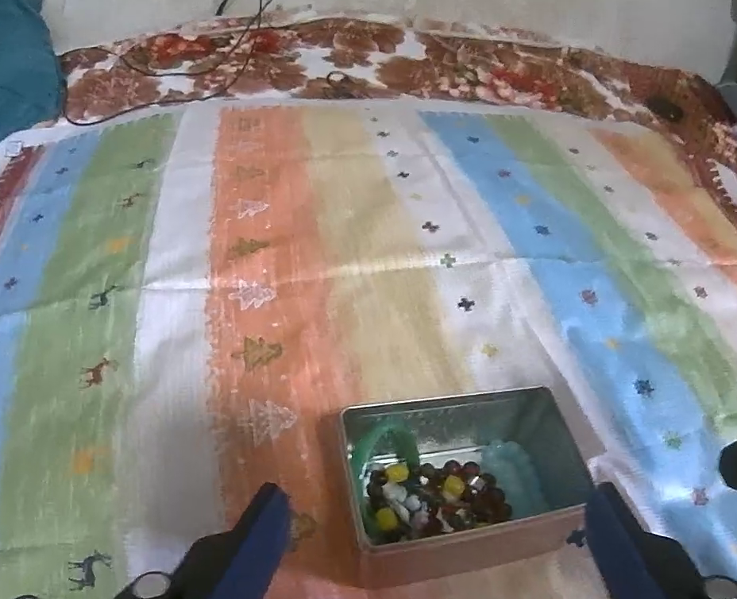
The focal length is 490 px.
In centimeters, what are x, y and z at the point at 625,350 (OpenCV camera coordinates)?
(24.8, 4.5, 42.4)

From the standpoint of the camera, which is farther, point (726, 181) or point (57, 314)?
point (726, 181)

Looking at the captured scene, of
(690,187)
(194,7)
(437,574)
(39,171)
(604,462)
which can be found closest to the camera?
(437,574)

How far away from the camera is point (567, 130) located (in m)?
0.808

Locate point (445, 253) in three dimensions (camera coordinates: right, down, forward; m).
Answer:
(0.077, -0.047, 0.490)

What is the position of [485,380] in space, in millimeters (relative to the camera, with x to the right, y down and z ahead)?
(94, 65, 382)

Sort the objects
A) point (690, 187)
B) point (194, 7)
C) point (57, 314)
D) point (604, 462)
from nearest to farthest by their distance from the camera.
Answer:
point (604, 462) → point (57, 314) → point (690, 187) → point (194, 7)

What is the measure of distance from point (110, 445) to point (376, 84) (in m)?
0.735

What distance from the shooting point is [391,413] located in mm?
288

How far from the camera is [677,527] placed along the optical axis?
284 mm

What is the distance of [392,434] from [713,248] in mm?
612

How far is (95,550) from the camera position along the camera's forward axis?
0.815 feet

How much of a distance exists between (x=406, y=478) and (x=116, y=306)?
29.6 centimetres

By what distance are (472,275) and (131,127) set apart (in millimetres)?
558

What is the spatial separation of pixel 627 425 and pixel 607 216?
0.351 meters

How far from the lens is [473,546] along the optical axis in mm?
235

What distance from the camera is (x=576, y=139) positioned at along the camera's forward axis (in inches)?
30.99

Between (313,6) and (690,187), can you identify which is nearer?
(690,187)

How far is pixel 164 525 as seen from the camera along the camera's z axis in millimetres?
268

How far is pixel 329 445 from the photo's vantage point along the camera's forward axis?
32.9 cm

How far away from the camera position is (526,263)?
0.492 meters

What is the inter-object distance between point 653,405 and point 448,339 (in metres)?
0.198

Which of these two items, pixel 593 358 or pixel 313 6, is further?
pixel 313 6
